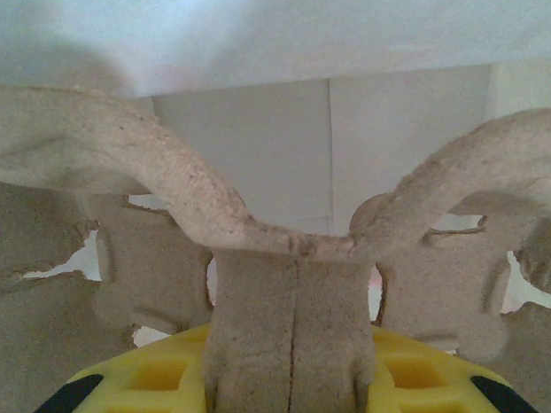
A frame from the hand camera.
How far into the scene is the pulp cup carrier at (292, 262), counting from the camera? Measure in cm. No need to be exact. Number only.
6
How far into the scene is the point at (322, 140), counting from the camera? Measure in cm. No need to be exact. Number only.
15
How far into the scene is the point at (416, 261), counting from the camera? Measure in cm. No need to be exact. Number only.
8
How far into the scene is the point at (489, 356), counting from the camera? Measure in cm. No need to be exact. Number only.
10
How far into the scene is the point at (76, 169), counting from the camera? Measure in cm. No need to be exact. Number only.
7
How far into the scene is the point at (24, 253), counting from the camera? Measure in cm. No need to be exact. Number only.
9
